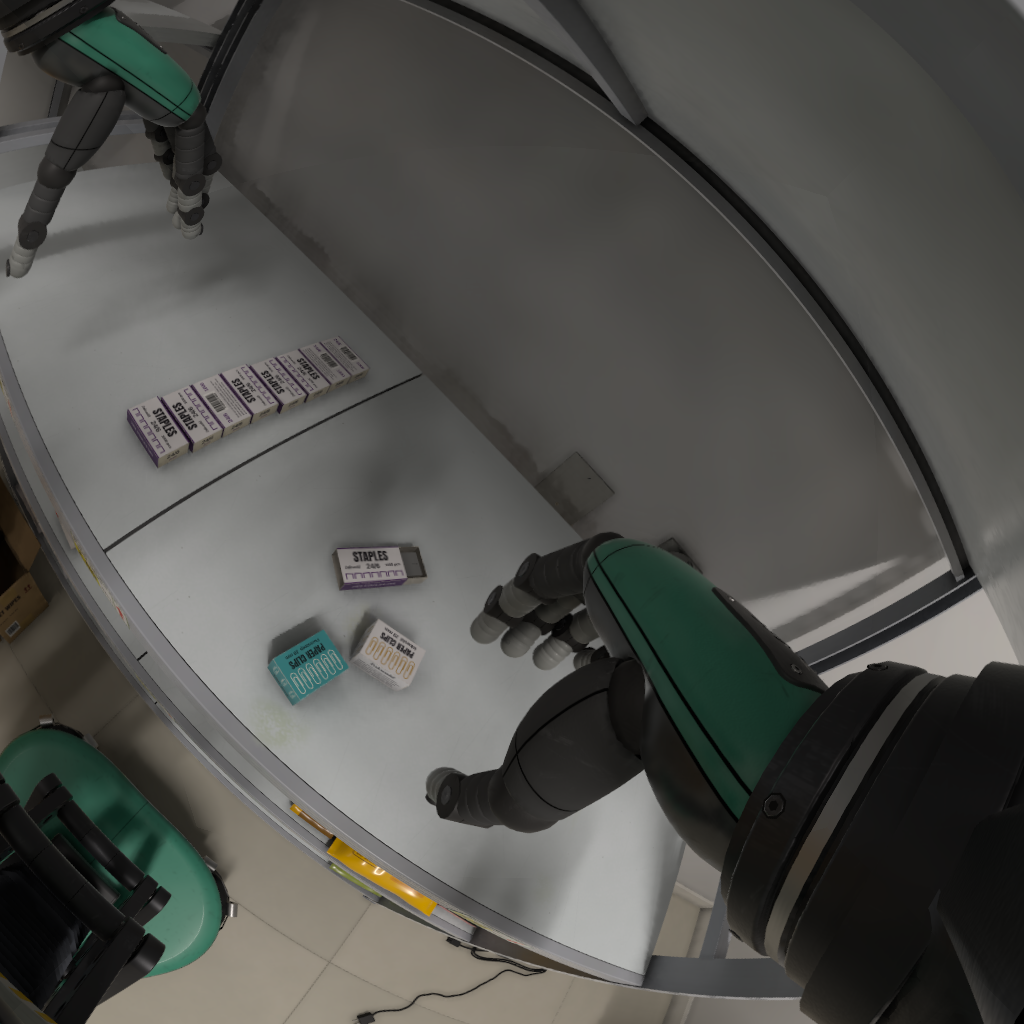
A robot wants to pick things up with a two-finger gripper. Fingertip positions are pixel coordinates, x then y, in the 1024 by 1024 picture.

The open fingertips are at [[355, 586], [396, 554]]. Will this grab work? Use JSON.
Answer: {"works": false, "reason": "too_narrow"}

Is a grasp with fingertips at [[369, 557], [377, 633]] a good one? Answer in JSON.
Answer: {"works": false, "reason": "finger_hits_object"}

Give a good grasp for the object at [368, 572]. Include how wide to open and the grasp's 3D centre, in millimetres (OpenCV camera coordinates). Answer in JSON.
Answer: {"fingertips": [[372, 543], [387, 597]], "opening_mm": 59, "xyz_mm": [-132, 57, 449]}

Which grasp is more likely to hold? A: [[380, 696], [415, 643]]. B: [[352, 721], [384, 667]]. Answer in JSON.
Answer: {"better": "A", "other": "finger_hits_object"}

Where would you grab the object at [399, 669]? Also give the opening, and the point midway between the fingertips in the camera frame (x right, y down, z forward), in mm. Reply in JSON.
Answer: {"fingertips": [[379, 616], [389, 702]], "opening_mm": 82, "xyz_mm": [-116, 132, 398]}

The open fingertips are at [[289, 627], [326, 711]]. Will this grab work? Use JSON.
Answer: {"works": true}

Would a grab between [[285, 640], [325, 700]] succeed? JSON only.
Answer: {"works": true}

